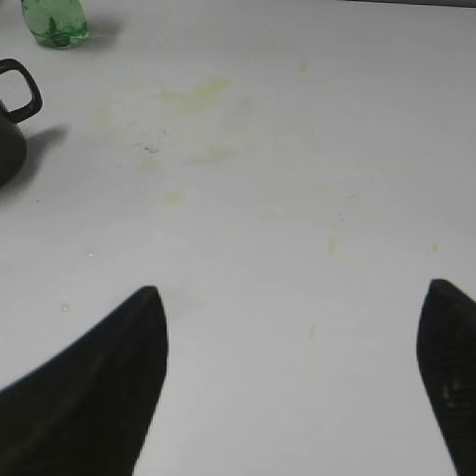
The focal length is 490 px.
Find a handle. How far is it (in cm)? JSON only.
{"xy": [2, 66], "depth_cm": 38.7}
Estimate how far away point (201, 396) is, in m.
0.307
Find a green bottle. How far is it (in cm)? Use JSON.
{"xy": [57, 22], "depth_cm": 51.7}
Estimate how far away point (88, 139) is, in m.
0.447
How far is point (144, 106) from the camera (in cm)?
47.9
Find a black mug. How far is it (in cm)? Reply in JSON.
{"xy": [4, 149], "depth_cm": 39.3}
